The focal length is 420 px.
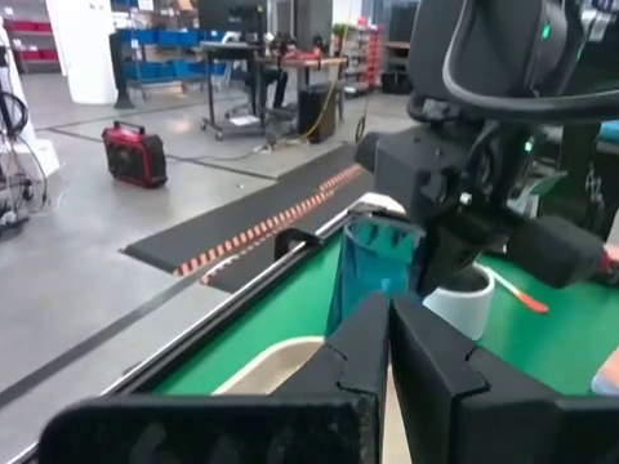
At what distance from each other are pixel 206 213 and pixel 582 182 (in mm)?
3473

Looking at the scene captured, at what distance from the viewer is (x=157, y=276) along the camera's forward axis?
2847 millimetres

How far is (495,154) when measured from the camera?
237mm

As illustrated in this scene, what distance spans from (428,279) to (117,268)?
299.6cm

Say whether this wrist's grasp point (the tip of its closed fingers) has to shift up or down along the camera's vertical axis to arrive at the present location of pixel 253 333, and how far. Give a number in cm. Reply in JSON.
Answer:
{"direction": "down", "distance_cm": 12.0}

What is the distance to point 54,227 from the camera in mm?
3528

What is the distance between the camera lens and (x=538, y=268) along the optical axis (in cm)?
23.3

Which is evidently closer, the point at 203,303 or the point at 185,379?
the point at 185,379

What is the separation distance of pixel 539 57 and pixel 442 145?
7.5 centimetres

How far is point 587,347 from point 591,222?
0.177 m

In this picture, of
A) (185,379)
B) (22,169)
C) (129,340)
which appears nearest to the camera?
(185,379)

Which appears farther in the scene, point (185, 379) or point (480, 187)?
point (185, 379)

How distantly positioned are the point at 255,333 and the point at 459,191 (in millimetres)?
415

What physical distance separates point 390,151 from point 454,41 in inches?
3.20

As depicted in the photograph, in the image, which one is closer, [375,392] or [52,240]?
[375,392]

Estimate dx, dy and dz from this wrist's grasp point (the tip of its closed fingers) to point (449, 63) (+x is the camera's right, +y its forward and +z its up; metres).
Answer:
(0.041, 0.072, 0.095)

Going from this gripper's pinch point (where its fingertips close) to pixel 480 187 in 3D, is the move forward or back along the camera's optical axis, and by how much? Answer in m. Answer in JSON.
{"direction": "forward", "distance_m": 0.134}

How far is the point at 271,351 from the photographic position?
489 mm

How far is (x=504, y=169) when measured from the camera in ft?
0.791

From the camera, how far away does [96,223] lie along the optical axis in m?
3.596

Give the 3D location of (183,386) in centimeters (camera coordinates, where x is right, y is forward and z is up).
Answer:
(-14.7, 50.6, -18.2)

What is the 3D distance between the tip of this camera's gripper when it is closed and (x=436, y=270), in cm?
18.0

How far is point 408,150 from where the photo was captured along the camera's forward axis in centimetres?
25.4

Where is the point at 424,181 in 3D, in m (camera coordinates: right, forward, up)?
(0.067, 0.237, 0.029)

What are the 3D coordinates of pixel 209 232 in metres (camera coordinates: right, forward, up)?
(-0.786, 3.437, -0.007)

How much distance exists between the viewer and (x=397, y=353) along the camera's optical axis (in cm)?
9.2

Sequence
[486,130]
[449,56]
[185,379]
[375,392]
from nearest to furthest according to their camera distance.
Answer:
[375,392] → [449,56] → [486,130] → [185,379]
